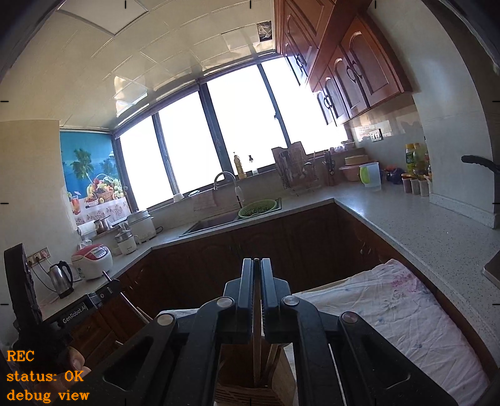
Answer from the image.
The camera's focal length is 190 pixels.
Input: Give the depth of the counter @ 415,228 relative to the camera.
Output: 0.45 metres
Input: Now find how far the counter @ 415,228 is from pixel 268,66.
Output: 2.02 metres
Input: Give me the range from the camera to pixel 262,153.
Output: 1.83 metres
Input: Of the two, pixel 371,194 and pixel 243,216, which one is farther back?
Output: pixel 243,216
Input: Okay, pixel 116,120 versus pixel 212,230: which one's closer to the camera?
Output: pixel 212,230
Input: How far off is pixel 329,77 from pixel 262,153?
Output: 0.99 metres
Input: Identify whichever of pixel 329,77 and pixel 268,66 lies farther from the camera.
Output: pixel 268,66
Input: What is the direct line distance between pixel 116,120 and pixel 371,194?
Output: 2.76 metres
